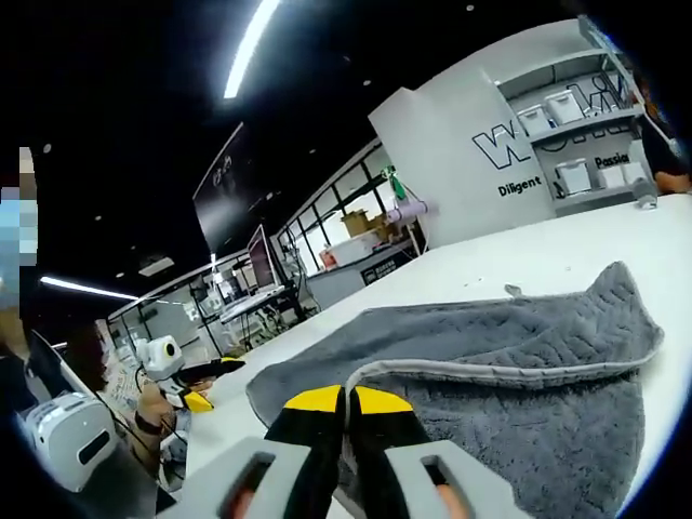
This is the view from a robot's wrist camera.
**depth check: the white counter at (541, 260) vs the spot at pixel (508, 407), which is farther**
the white counter at (541, 260)

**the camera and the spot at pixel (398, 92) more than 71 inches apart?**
yes

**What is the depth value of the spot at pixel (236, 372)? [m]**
~0.470 metres

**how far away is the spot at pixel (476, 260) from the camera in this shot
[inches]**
~22.5 inches

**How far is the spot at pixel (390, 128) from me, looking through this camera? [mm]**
~2709 millimetres

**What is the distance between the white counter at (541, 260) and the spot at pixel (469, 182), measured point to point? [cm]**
~257.0 centimetres

